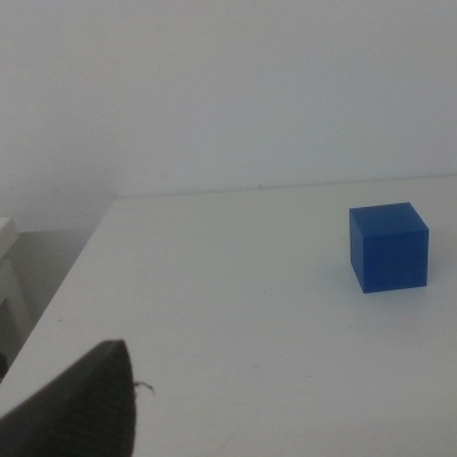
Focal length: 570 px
If the camera pans steadily, which direction, right or left, keeps the blue cube at (389, 227) in view the longest? -> right
Scanning sideways across the image, starting from which edge, right or left, would the blue cube at (389, 227) turn up later? -> left
